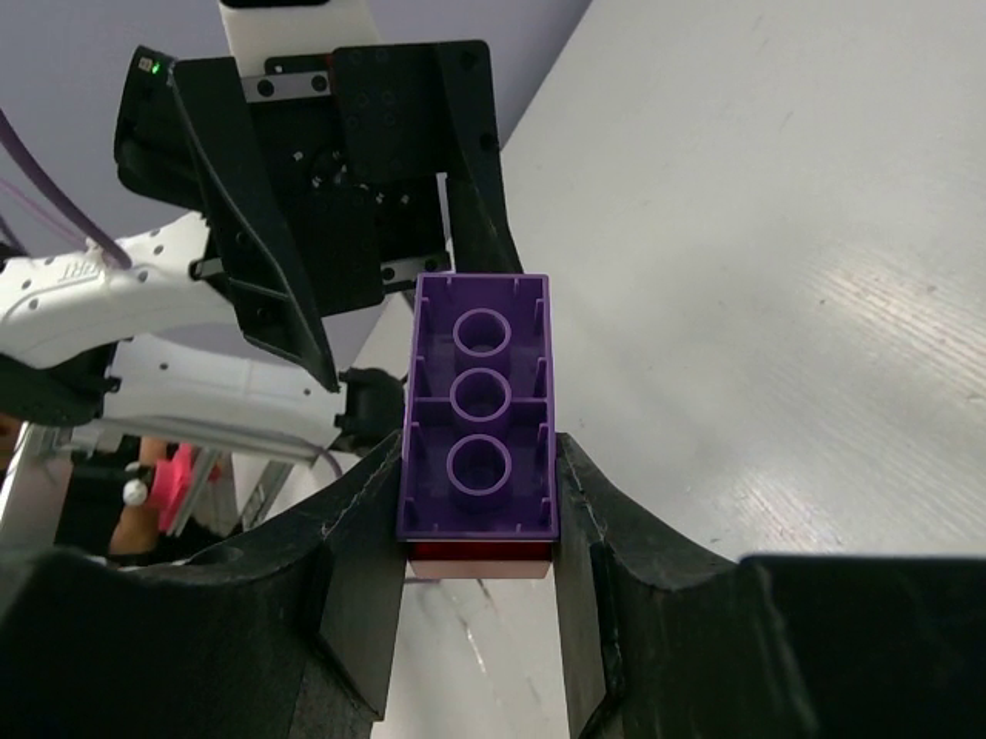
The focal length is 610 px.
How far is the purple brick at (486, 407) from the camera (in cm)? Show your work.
Real size ≈ 3.1 cm
Edges: (407, 407), (552, 407)
Size in pixels = 552 - 407 = 145 px
Depth = focal length * real size / size in pixels = 610 * 3.1 / 145 = 13.0 cm
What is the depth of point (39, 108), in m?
0.605
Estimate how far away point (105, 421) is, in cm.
54.1
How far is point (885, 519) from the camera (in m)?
0.345
